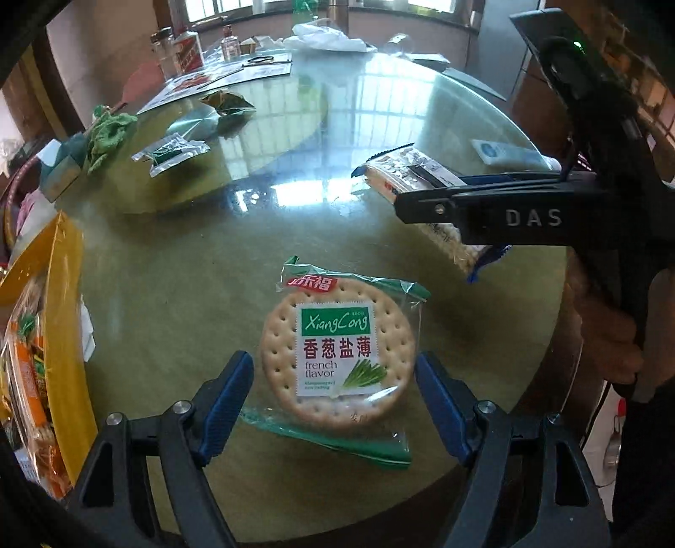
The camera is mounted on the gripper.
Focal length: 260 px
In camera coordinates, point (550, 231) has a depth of 64 millimetres.
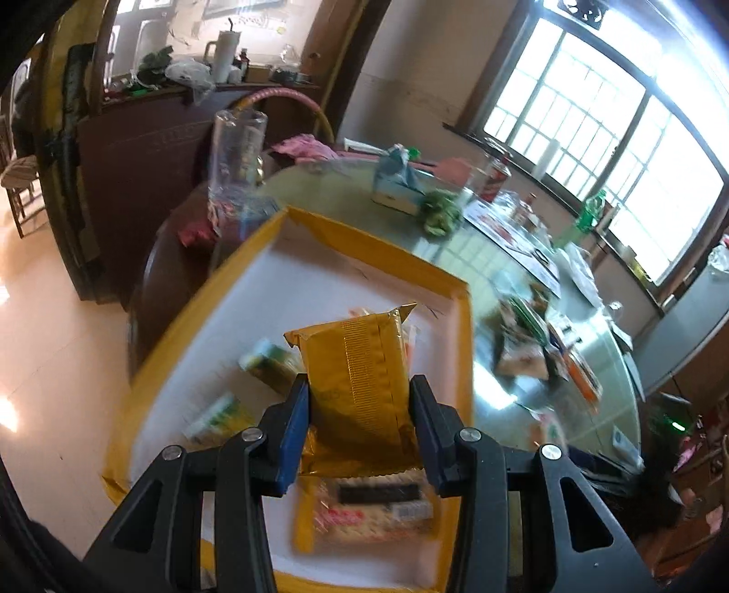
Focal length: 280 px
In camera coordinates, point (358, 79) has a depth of 1413 millimetres.
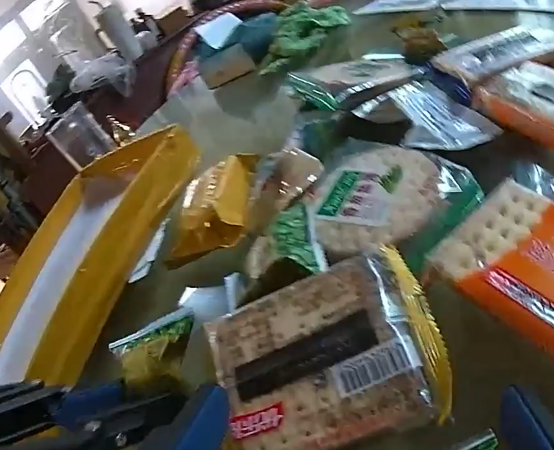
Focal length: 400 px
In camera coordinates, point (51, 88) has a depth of 1315 millimetres.
